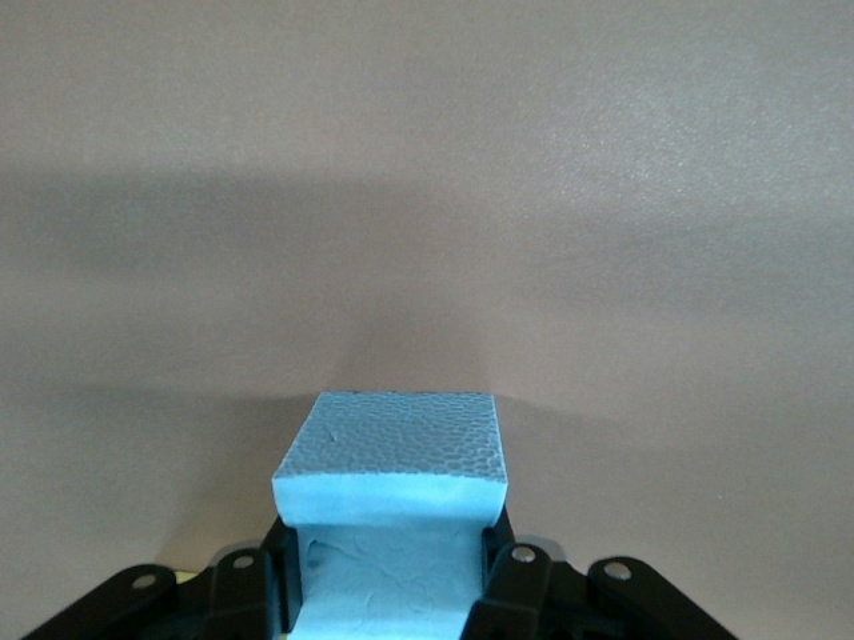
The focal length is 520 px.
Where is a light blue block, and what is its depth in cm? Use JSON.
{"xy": [390, 483], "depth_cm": 12.3}
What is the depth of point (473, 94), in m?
0.156
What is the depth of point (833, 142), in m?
0.156
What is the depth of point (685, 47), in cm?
15.0
